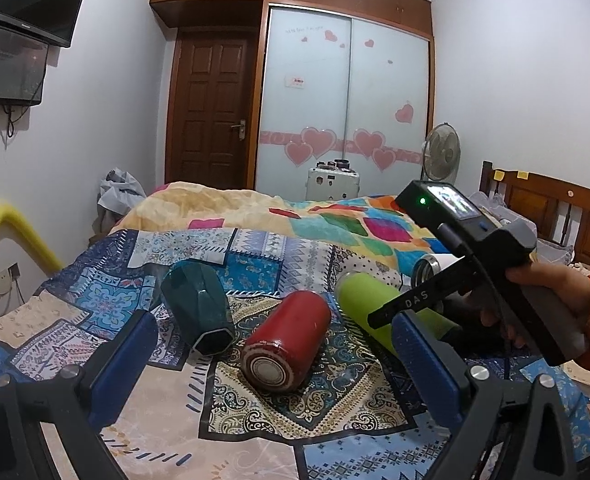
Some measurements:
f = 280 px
For this image, is the fan at (x=440, y=157) less than 80cm away from the camera? Answer yes or no.

No

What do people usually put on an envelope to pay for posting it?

A postage stamp

Tell me how far it is between the surface at (x=74, y=344) and the patterned bedspread at (x=192, y=436). Use cm. Round it.

31cm

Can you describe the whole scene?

Several cylindrical, cup-like objects in teal, red and green lie on a bed with a patchwork-patterned cover. A hand at the right holds a black device, and gripper jaws with blue pads show at the bottom. Behind the bed are a brown door, a pale wardrobe decorated with pink hearts, and a fan.

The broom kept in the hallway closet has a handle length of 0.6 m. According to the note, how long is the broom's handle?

The broom's handle is 0.6 m long.

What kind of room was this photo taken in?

A bedroom

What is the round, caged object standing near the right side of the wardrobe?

An electric fan

